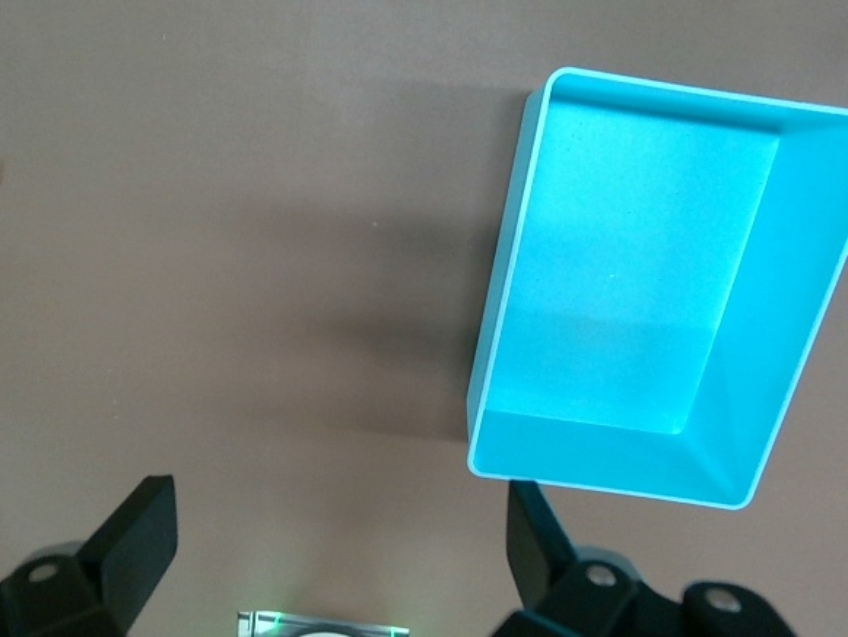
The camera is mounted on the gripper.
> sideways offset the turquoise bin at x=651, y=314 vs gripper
For the fingers to line up with the turquoise bin at x=651, y=314, the hand should shift 10.4 inches right.
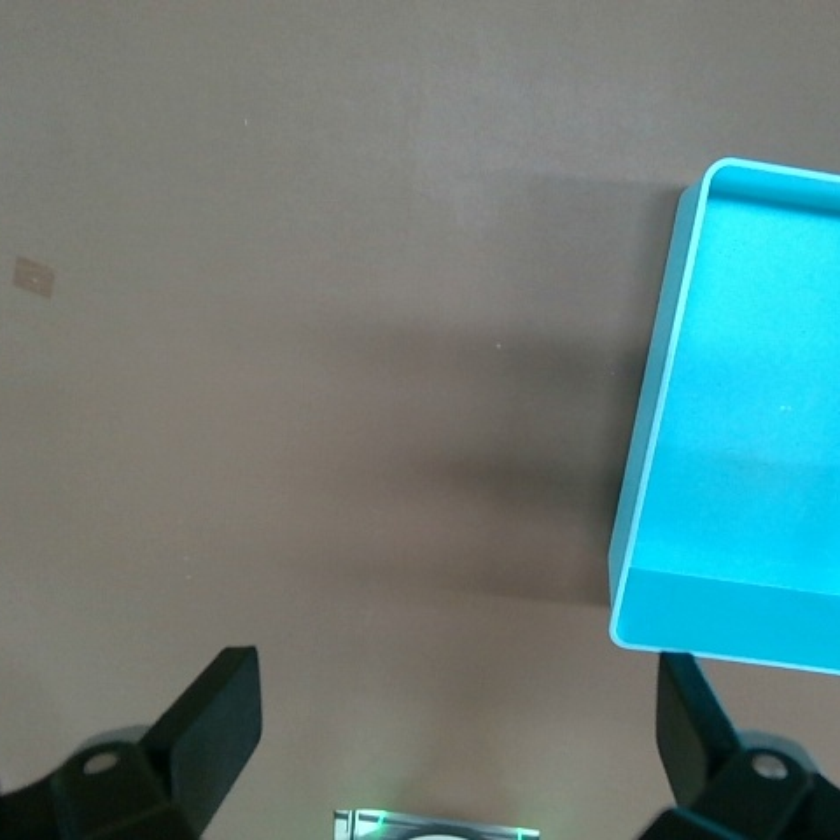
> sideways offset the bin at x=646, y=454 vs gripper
For the fingers to line up with the bin at x=646, y=454, the hand should shift 4.0 inches right.
